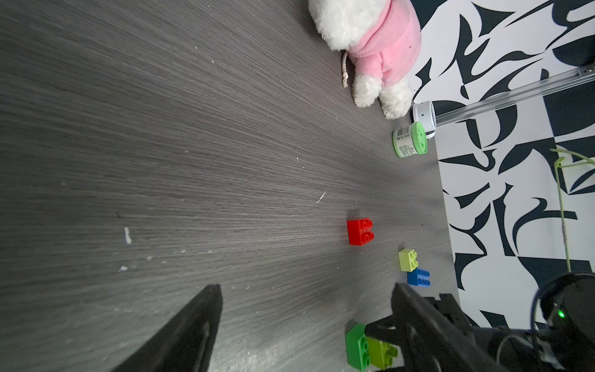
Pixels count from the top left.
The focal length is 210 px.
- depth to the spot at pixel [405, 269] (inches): 15.2
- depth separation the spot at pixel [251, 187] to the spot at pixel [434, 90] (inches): 18.7
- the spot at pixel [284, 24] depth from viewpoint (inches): 10.5
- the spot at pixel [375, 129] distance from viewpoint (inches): 16.4
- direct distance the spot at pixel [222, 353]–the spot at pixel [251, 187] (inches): 4.8
